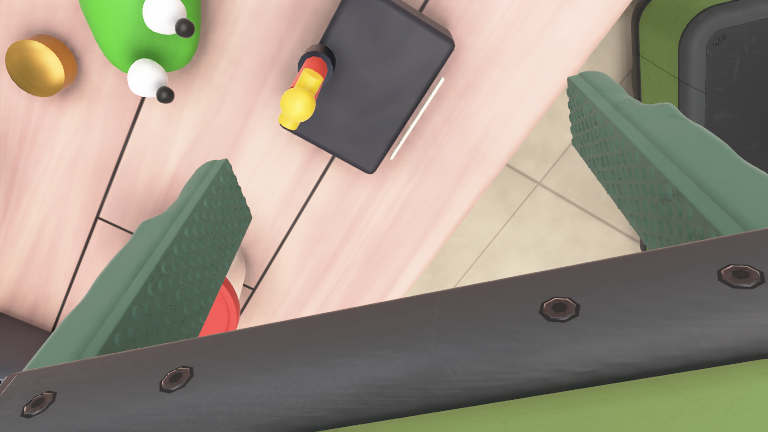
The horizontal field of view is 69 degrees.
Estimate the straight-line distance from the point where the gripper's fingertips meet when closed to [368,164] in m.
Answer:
0.17

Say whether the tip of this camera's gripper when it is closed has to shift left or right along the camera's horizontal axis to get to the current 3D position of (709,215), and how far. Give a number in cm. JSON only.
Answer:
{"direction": "right", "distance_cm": 5.0}

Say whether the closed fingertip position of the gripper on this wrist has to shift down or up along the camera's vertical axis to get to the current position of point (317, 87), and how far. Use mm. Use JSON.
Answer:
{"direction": "up", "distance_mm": 38}

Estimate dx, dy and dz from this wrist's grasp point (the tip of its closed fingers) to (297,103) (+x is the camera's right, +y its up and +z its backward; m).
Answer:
(-0.043, 0.029, -0.065)

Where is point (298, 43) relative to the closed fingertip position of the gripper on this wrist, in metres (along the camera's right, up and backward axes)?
(-0.059, 0.089, -0.172)

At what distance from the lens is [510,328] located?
0.220 ft

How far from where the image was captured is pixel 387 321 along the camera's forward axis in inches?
2.91

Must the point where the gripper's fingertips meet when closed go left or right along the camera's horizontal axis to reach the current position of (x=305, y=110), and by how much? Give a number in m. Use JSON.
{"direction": "left", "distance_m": 0.040}

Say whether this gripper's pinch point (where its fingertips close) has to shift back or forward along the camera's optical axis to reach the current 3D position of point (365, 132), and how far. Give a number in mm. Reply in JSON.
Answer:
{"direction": "forward", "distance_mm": 164}

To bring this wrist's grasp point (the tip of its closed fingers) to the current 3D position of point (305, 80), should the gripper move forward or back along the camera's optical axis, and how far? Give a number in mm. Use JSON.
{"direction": "forward", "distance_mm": 70}

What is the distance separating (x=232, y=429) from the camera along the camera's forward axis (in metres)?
0.06

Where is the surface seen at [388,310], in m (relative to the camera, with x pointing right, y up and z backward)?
(0.001, -0.013, -0.076)

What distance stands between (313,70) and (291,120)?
2.6 cm

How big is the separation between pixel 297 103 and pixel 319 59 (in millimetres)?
66

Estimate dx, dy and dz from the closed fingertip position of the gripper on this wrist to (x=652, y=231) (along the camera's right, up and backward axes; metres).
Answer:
(0.054, -0.024, 0.062)

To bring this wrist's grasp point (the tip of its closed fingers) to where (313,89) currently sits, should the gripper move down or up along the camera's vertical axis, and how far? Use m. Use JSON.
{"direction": "up", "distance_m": 0.037}

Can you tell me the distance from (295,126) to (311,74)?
0.03 metres

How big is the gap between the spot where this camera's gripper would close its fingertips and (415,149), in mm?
208

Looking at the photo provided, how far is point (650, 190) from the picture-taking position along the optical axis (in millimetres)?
116

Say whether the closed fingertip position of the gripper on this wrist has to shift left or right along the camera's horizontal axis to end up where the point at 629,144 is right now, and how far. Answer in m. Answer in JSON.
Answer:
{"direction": "right", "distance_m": 0.050}
